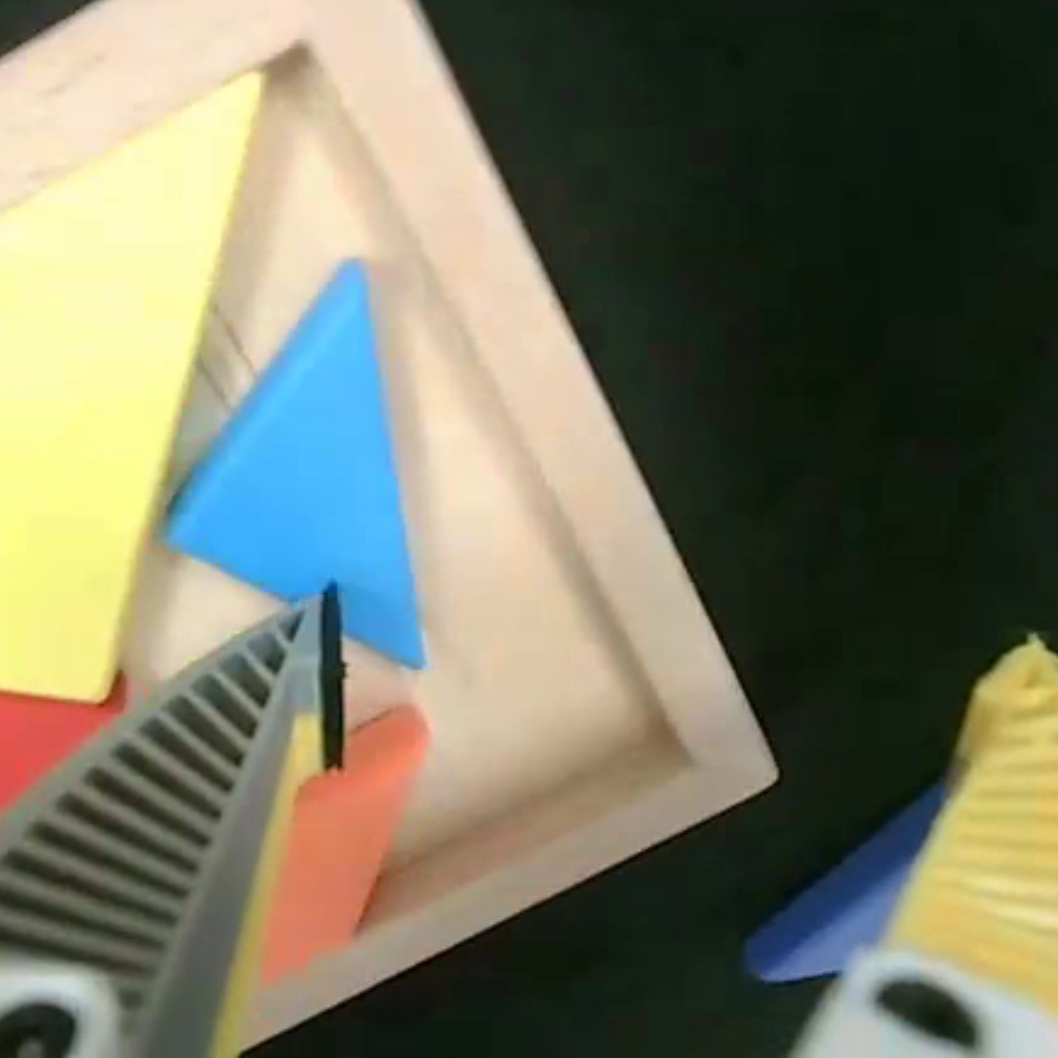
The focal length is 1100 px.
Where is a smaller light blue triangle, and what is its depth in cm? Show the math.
Pixel: (287, 505)
Endpoints: (177, 497), (395, 462)
Apparent size = sqrt((395 - 177)^2 + (497 - 462)^2) = 221 px
Physical size: about 2.4 cm
Distance = focal length * physical size / apparent size = 1100 * 2.4 / 221 = 11.9 cm
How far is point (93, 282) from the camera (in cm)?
10.5
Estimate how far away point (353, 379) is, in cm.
11.6
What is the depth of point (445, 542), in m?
0.131
